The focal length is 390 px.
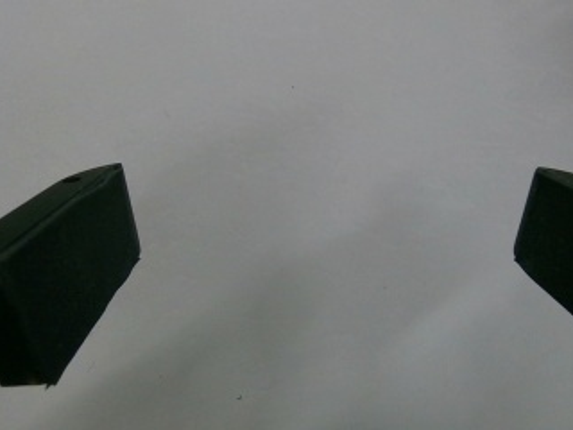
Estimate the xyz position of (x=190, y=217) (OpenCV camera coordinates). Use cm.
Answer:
(-3.8, 0.1, 15.6)

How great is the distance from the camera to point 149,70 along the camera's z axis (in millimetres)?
191

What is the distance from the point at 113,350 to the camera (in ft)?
0.438

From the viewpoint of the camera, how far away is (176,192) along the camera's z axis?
0.529 feet

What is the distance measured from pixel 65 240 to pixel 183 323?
78 mm

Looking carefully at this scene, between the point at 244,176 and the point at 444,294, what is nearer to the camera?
the point at 444,294

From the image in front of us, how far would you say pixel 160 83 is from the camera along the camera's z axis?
18.8 cm

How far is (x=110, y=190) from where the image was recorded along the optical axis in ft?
0.264

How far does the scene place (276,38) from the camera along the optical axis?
20.3 cm

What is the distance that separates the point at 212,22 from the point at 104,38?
0.055 metres

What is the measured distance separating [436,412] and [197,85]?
16.9cm

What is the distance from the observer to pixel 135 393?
128 mm

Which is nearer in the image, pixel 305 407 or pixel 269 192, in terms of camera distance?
pixel 305 407

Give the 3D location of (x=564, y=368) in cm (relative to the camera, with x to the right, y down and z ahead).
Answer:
(9.9, 5.4, 13.2)

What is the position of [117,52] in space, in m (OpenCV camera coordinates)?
(-0.084, -0.081, 0.196)

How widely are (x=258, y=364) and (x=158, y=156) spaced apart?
9.6 cm

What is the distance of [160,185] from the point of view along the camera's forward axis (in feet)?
0.534

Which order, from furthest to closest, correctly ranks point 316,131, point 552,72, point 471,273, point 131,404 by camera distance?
1. point 552,72
2. point 316,131
3. point 471,273
4. point 131,404

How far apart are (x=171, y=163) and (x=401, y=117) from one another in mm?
108

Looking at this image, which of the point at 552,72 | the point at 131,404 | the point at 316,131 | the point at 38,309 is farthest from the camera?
the point at 552,72

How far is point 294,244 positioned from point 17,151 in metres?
0.125

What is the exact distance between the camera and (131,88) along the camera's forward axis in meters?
0.186

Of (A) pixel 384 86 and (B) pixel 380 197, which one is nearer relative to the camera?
(B) pixel 380 197
